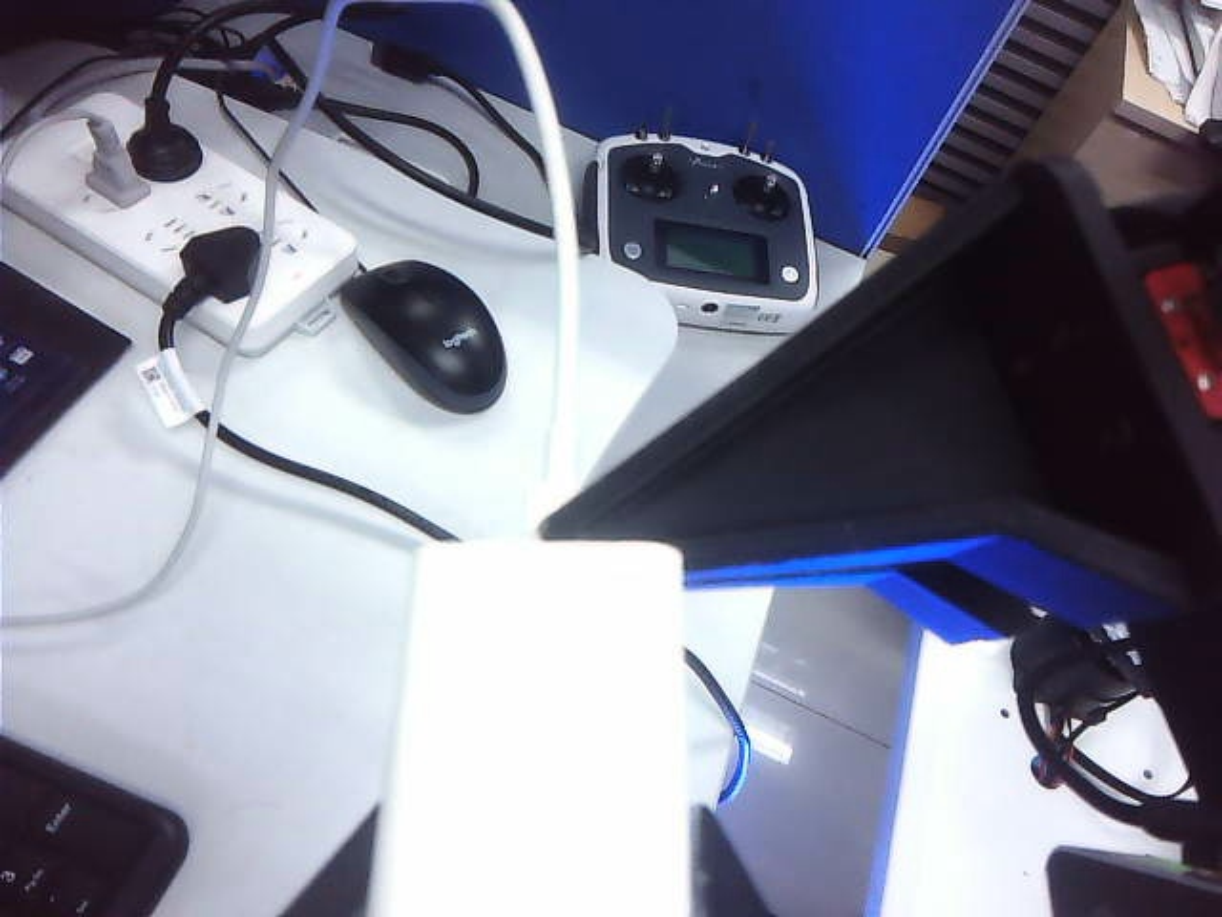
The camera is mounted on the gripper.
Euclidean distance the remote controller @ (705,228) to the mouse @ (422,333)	261 millimeters.
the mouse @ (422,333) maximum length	101 millimeters.
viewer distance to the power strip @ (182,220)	473 millimeters.
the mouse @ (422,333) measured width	61 millimeters.
